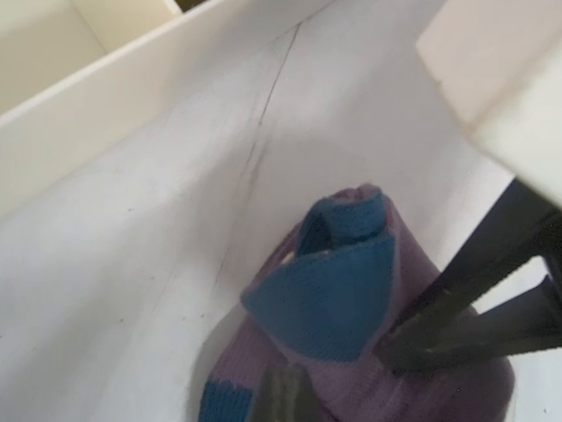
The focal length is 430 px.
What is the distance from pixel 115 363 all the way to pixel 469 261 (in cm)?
11.4

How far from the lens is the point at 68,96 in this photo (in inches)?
3.42

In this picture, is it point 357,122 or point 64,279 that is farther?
point 357,122

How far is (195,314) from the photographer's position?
6.17 inches

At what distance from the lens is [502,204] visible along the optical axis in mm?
132

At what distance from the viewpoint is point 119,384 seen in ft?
0.476

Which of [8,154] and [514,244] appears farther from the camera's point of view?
[514,244]

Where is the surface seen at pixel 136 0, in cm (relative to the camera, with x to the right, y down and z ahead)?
(-3.8, -5.2, 10.8)

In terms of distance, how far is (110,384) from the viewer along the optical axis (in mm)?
144

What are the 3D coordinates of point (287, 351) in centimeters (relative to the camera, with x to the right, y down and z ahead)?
(0.2, 4.1, 14.7)

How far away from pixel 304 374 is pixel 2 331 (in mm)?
96

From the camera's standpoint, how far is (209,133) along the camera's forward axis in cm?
16.7

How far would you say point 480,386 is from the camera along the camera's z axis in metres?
0.156

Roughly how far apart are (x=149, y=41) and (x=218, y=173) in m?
0.078

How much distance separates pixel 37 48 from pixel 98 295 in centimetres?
8.1

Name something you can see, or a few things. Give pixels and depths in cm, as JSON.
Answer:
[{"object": "socks", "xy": [396, 413], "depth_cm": 15.2}]

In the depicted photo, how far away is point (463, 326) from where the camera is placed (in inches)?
6.06
